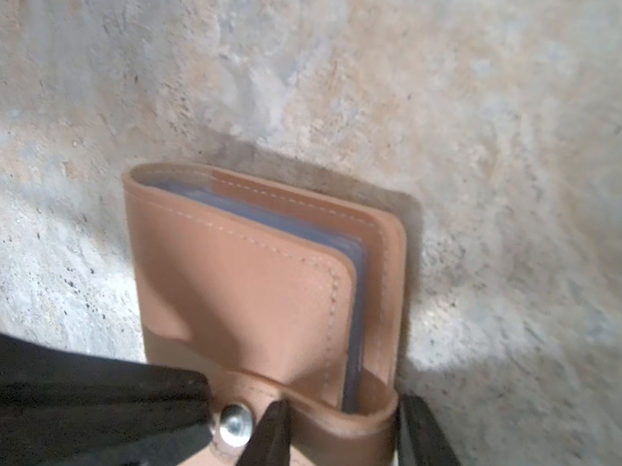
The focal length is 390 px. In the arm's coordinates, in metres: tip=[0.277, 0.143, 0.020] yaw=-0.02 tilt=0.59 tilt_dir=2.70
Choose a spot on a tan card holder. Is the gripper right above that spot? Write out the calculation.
Tan card holder: at (244, 292)
Going straight down, the gripper lands at: (340, 422)
Error right in the image ≈ -0.028 m
Error up in the image ≈ 0.024 m
Image right, in the arm's axes = (cos(yaw), sin(yaw)) = (cos(-0.02), sin(-0.02)) = (1.000, -0.020)
Image up, in the arm's axes = (-sin(yaw), cos(yaw)) = (0.020, 1.000)
Move = error right × image right + error up × image up = -0.028 × (1.000, -0.020) + 0.024 × (0.020, 1.000) = (-0.028, 0.025) m
Target = tip + move = (0.277, 0.143) + (-0.028, 0.025) = (0.249, 0.168) m
Length of the move = √((-0.028)² + 0.025²) = 0.038 m
Lined up (within 0.02 m)? 0.038 ≥ 0.02, so no
